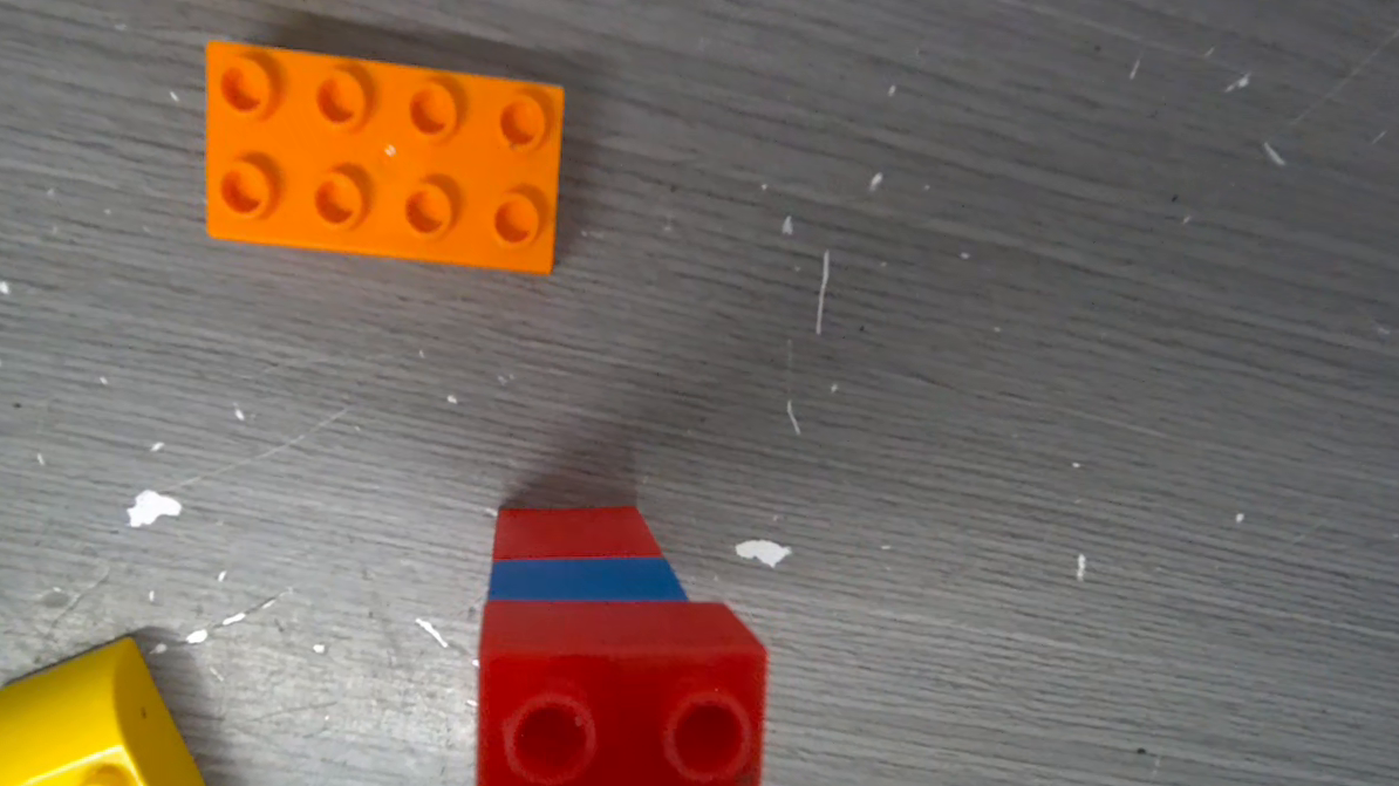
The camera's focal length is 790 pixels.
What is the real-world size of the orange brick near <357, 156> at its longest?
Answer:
60 mm
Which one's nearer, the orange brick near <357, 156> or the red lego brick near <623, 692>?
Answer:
the red lego brick
